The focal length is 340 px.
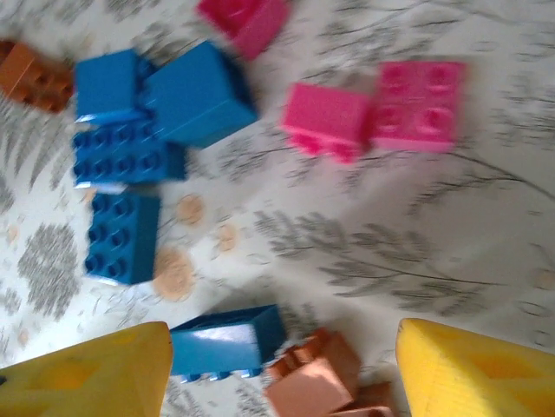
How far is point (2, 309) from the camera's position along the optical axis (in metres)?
0.238

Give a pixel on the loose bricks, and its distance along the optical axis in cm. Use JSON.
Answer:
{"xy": [126, 160], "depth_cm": 17.5}

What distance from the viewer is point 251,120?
0.171m

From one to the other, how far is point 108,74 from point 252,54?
73 mm

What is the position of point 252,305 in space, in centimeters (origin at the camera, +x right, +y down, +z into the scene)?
(-1.4, 4.9, 17.2)

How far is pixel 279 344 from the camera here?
0.517ft

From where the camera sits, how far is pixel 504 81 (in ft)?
0.449

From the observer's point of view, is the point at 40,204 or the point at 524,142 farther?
the point at 40,204

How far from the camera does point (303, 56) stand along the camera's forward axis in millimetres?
167

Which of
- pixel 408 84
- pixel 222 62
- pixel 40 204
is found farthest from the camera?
pixel 40 204

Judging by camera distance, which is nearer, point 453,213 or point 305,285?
point 453,213

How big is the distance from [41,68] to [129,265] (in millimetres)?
128

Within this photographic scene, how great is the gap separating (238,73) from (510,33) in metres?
0.119

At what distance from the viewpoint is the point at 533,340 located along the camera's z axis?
13.0 centimetres

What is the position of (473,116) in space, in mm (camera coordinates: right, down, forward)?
(81, -38, 140)

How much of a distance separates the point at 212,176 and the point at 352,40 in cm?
9.7

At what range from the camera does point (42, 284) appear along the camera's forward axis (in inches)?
8.86

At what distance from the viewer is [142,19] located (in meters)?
0.203
